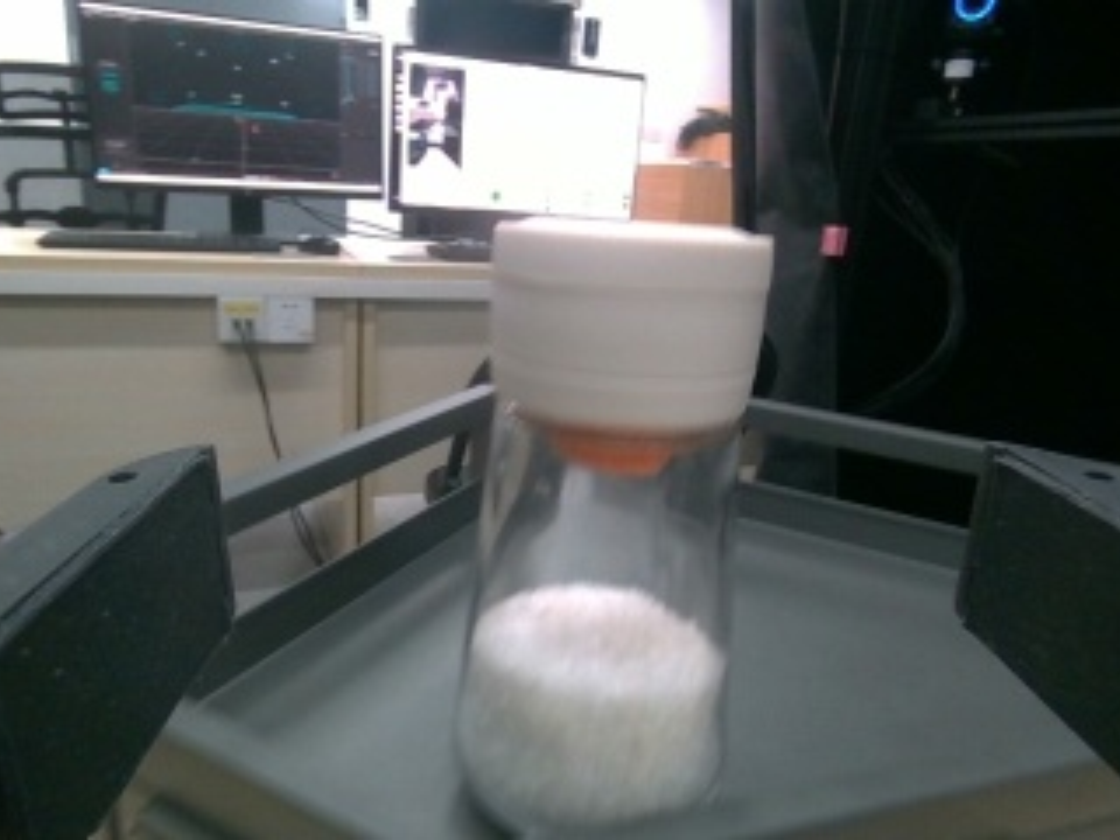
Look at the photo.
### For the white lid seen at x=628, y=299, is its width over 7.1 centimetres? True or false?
false

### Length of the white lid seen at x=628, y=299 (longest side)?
About 5.8 centimetres, I think.

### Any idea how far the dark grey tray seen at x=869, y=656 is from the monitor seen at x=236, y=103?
Just about 176.7 centimetres.

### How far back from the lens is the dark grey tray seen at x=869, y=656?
Around 27.9 centimetres.

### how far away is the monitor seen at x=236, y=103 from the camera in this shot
The depth is 167.0 centimetres.

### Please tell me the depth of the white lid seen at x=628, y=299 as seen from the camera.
That's 15.0 centimetres.

